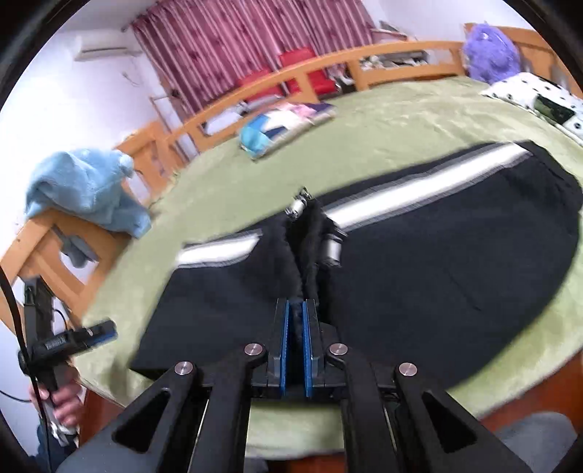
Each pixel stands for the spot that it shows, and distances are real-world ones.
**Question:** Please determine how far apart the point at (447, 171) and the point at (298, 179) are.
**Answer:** 12.1 in

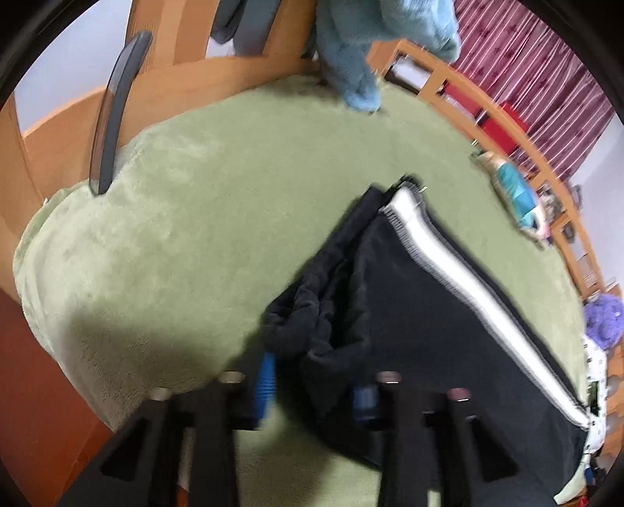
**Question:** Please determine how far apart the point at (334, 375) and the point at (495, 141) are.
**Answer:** 92.0 in

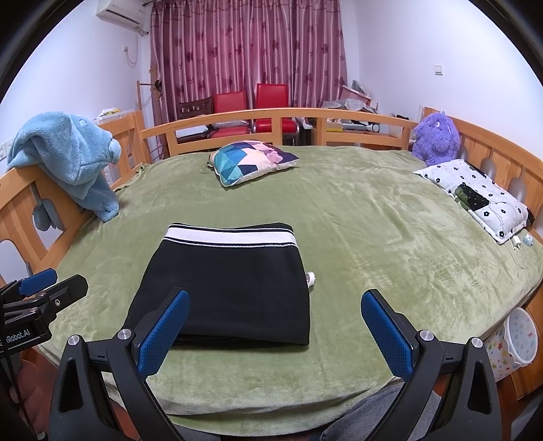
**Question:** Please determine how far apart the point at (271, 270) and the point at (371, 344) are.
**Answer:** 8.8 in

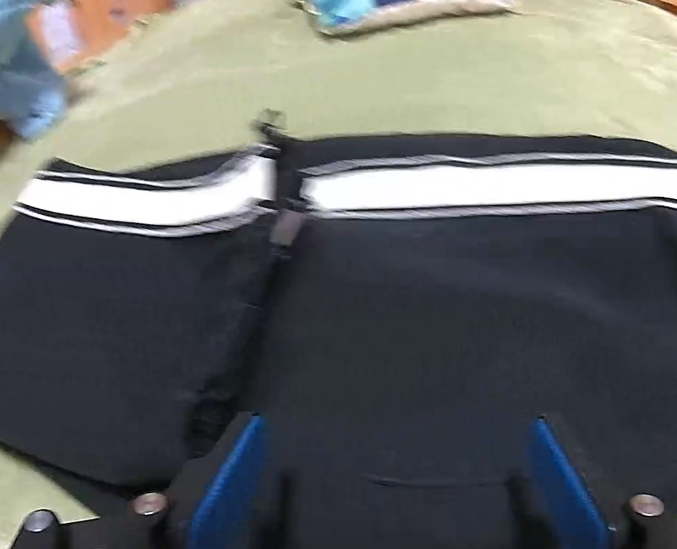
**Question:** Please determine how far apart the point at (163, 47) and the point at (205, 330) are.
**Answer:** 31.7 in

